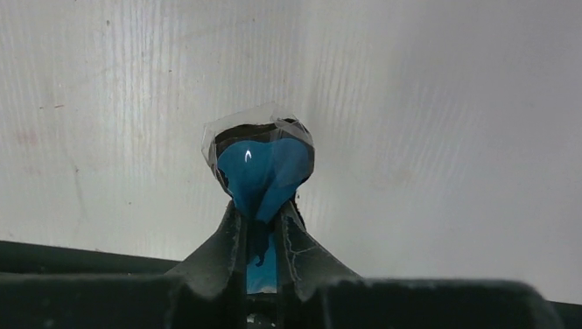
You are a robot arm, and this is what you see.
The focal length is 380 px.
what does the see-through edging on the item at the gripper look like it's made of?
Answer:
Clear plastic film
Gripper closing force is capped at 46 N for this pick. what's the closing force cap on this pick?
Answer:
The closing force is capped at 46 N.
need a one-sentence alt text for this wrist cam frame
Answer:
A dark gripper closes on a small blue and black item with clear plastic edges over a pale white surface.
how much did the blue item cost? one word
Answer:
Unknown
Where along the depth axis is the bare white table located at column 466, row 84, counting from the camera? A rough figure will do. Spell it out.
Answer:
Nine inches.
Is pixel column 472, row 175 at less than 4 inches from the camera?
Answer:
No.
